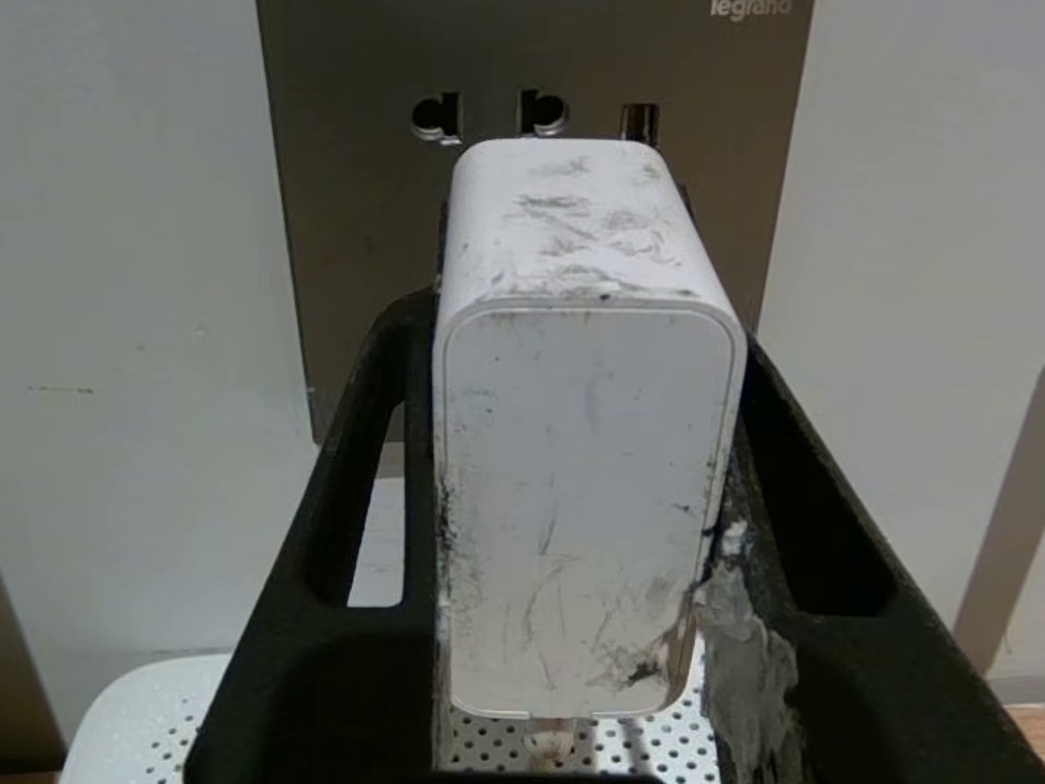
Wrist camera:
Input: In a horizontally flipped copy of this photo, which side of the adapter seen at (x=581, y=443) would the wall socket seen at (x=361, y=121) be on: left or right?
1: left
2: right
Output: 2
Input: Which way should the camera pan to bring the wall socket seen at (x=361, y=121) to the middle of the frame: right or left?
1: right
2: left
Output: 2
Input: If you cut the photo vertically between the router seen at (x=127, y=764) and the adapter seen at (x=581, y=443), would the adapter seen at (x=581, y=443) be on the right-hand piece?
1: no
2: yes
Output: 2
Input: Measuring sideways from the router seen at (x=127, y=764), which edge of the frame, right or left, could a ruler reach in the shortest distance?
1: right
2: left
Output: 2
Input: Starting a slow downward pan at the top of the picture, which would a viewer see before the other: the adapter seen at (x=581, y=443) or the wall socket seen at (x=361, y=121)?
1: the adapter
2: the wall socket
Output: 2
